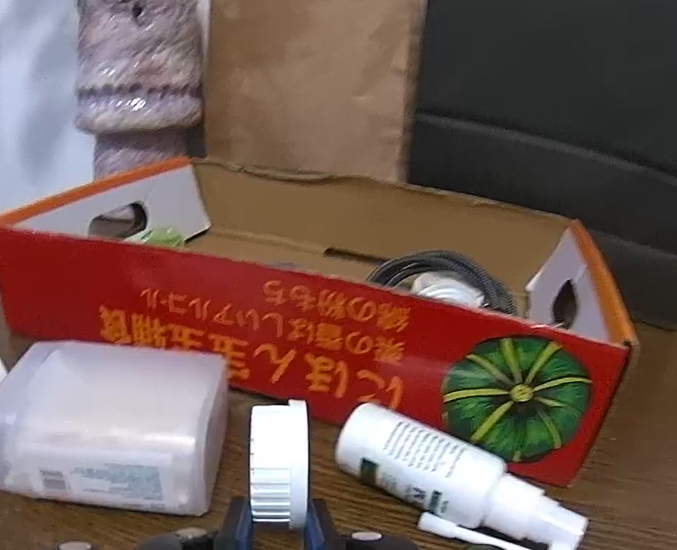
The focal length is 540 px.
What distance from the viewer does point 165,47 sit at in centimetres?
46.8

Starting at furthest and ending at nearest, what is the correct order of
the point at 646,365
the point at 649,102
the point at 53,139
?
the point at 53,139, the point at 649,102, the point at 646,365

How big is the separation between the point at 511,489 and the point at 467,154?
0.302 meters

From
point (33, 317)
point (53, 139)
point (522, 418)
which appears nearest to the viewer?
point (522, 418)

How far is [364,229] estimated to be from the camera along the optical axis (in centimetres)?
43.9

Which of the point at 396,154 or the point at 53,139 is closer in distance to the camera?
the point at 396,154

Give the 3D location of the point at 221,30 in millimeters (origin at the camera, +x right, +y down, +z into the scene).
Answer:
(-110, -256, 503)

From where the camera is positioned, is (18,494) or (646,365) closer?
(18,494)

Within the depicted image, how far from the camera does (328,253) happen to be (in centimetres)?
45.6

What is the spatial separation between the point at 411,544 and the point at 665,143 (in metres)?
0.405

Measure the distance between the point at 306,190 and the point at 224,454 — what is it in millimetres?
280

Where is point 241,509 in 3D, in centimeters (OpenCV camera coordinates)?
(-2.1, 5.2, 11.1)

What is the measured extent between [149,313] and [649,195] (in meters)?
0.378

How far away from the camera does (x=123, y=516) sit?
16.8 centimetres

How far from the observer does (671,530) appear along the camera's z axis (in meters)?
0.185

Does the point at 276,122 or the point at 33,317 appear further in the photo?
the point at 276,122

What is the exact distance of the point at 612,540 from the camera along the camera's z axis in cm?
17.9

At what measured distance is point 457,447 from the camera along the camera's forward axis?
0.597 feet

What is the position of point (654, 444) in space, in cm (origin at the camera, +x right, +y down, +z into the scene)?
(17.4, 8.1, 24.5)

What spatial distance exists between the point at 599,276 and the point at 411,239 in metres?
0.188

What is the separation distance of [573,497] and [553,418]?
0.041 metres

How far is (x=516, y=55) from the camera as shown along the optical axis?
38.4cm

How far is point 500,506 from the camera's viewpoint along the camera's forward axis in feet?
0.550
